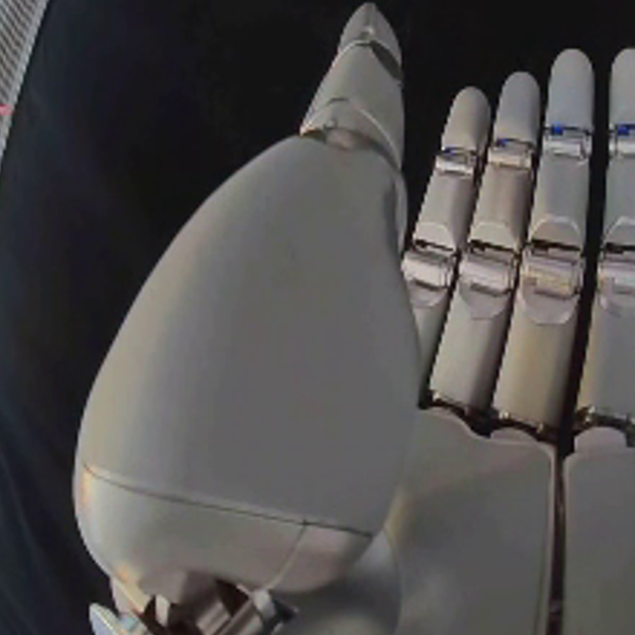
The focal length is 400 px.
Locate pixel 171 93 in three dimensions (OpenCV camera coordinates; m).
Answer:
(-0.312, -0.355, 0.731)

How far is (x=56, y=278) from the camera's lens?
2.806 feet

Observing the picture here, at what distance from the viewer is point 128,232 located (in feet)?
2.50

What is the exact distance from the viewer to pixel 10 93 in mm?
995

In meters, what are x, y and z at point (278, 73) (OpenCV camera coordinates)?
(-0.074, -0.340, 0.636)

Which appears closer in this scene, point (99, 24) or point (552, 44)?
point (552, 44)

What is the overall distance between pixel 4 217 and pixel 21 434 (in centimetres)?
51.5

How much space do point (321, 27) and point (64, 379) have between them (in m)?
0.83

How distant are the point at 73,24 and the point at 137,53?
1.275 feet

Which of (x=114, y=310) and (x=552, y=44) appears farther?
(x=114, y=310)

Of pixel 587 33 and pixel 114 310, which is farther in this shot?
pixel 114 310

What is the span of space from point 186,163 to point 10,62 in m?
0.93

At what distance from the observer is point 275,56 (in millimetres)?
639

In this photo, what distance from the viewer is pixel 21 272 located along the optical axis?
921 mm

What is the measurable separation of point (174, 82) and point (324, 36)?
13.48 inches

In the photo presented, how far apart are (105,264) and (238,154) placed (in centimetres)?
37.0

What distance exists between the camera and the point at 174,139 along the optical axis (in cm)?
72.3

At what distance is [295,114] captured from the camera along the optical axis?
619 millimetres

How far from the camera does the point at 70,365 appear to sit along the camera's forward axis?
0.82 metres

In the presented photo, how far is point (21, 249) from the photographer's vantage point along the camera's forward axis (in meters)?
0.93

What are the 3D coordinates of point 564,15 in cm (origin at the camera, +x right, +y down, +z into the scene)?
(38.6, -35.1, 45.1)
